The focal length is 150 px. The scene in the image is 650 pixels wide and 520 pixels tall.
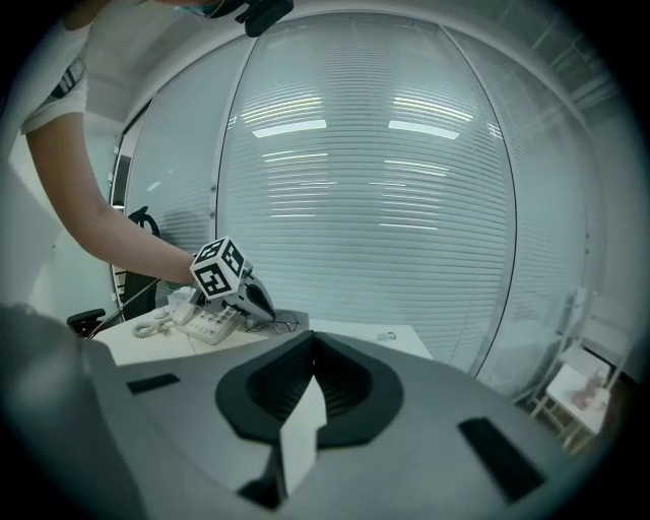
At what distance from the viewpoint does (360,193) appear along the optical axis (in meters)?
0.407

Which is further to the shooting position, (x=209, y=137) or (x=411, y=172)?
(x=209, y=137)

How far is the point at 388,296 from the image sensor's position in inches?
17.26

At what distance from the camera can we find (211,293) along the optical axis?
0.804ft

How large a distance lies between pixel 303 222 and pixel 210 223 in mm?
353

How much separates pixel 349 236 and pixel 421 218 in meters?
0.216

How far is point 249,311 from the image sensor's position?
0.945 ft

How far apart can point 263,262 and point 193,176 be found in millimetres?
503

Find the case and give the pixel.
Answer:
(295,321)

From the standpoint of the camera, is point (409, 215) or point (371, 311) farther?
point (371, 311)

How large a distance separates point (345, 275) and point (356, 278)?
0.035 metres

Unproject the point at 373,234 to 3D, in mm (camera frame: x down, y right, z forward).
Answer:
(-71, 141, 420)

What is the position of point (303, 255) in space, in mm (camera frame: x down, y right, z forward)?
(-11, -61, 463)

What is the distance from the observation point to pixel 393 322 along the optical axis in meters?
0.447

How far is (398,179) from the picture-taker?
0.383 m

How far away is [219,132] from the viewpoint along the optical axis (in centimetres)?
43.0

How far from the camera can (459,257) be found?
380 mm
